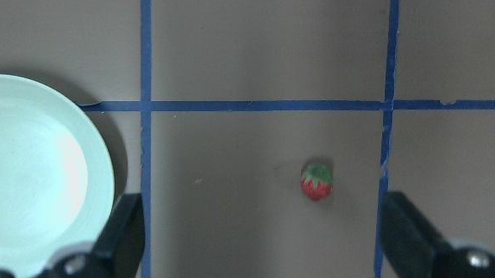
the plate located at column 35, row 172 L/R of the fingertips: Left.
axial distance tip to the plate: 0.198 m.
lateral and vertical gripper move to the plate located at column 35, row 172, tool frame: Left: 0.201 m; down: 0.064 m.
